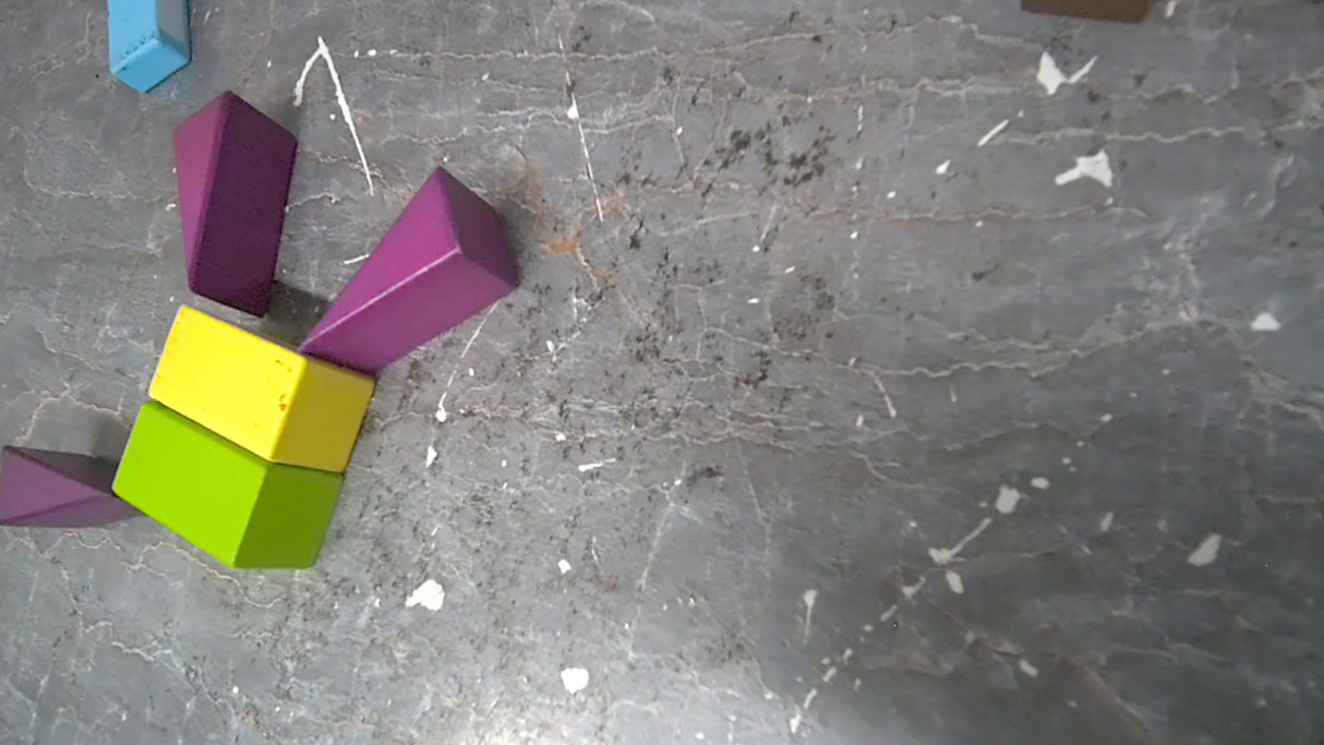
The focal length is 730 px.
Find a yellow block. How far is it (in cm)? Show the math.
Location: (278, 403)
Edges: (161, 357), (358, 435)
Size in pixels = sqrt((358 - 161)**2 + (435 - 357)**2) = 212 px
Real size ~ 6.5 cm
Distance = focal length * real size / size in pixels = 730 * 6.5 / 212 = 22.4 cm
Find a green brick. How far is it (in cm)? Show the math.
Location: (249, 507)
Edges: (123, 457), (325, 536)
Size in pixels = sqrt((325 - 123)**2 + (536 - 457)**2) = 217 px
Real size ~ 6.6 cm
Distance = focal length * real size / size in pixels = 730 * 6.6 / 217 = 22.2 cm
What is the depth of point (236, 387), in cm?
21.5
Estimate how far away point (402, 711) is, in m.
0.21
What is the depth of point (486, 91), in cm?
23.7
